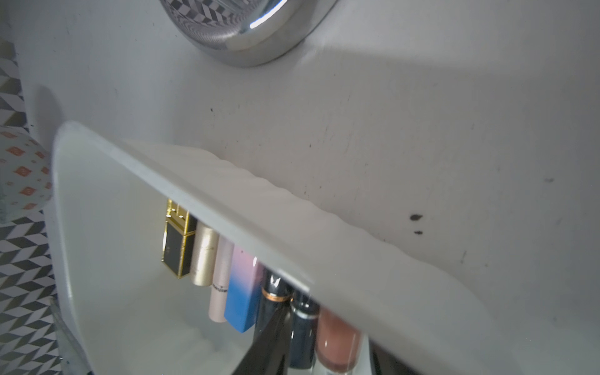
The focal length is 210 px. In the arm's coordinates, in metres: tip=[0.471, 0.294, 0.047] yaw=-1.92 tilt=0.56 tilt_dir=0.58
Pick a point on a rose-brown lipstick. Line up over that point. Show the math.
Rose-brown lipstick: pixel (336, 340)
Where the gripper would land: (341, 283)
Gap right in the picture ≈ 0.007 m, ignoring height (the point only appears left of the landing spot because of the viewpoint)
Gap up in the picture ≈ -0.013 m
Picture right, in the arm's axes = (cos(yaw), sin(yaw)) = (cos(-1.92), sin(-1.92)) = (-0.342, -0.940)
Picture up, in the arm's axes = (-sin(yaw), cos(yaw)) = (0.940, -0.342)
Move = gap right × picture right + gap up × picture up = 0.007 × (-0.342, -0.940) + (-0.013) × (0.940, -0.342) = (-0.015, -0.002) m
Target = tip + move = (0.471, 0.294) + (-0.015, -0.002) = (0.456, 0.292) m
Distance to move = √((-0.015)² + (-0.002)²) = 0.015 m
Lined up before the move (within 0.02 m)? 0.015 < 0.02, so yes
